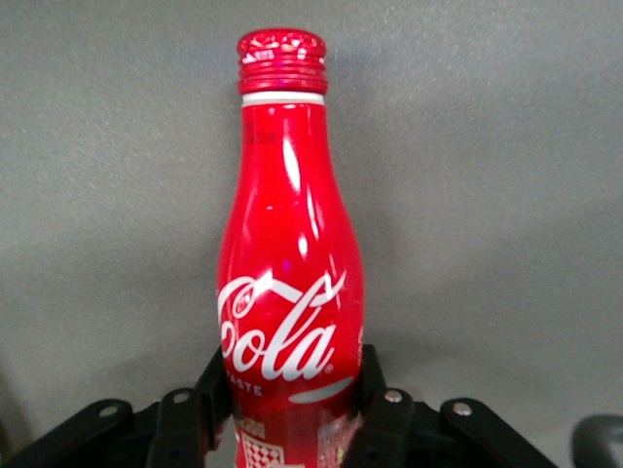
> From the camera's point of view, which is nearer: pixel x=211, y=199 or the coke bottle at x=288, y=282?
Pixel x=211, y=199 and the coke bottle at x=288, y=282 differ in depth, and the closer of them is the coke bottle at x=288, y=282.
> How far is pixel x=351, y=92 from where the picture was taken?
The range from the camera to pixel x=351, y=92 is 143 mm.
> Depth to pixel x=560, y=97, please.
Pixel x=560, y=97 appears at a camera distance of 145 mm.
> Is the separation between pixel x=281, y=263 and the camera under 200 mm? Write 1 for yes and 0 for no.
1
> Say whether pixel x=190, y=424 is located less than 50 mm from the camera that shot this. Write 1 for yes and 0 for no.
0
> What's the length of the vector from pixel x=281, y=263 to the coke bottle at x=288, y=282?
Measured point to point, pixel x=281, y=263 and the coke bottle at x=288, y=282 are 5 mm apart.
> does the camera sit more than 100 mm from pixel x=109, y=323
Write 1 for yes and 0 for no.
1
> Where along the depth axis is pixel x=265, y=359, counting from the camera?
The range from the camera to pixel x=265, y=359 is 108 mm.
